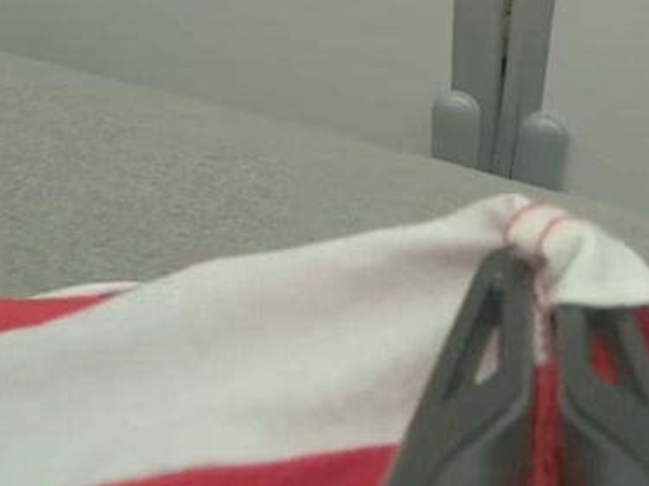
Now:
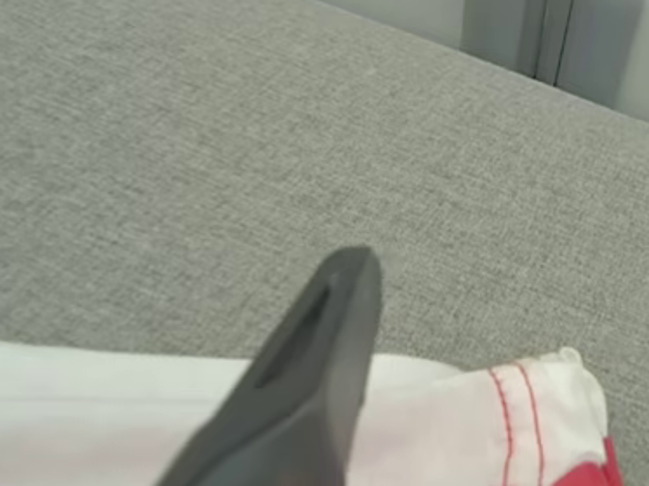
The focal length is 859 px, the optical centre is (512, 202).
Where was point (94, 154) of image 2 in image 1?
[221, 211]
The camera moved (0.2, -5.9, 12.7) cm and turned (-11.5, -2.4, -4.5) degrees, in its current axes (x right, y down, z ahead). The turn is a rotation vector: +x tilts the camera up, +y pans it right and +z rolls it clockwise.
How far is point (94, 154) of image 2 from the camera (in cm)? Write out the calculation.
In image 1: (221, 211)
Lens distortion: small
Corrected for the turn = (221, 211) rotated by (11.5, 2.4, 4.5) degrees = (262, 16)
Parallax in x = 262 - 94 = 168 px
Pixels from centre = 262 - 512 = -250 px
Depth = (focal length * move right - pixels from centre * move ahead) / parallax = (859 * 0.2 - (-250) * 12.7) / 168 = (171.8 - (-3175)) / 168 = 3346.8 / 168 = 19.9 cm
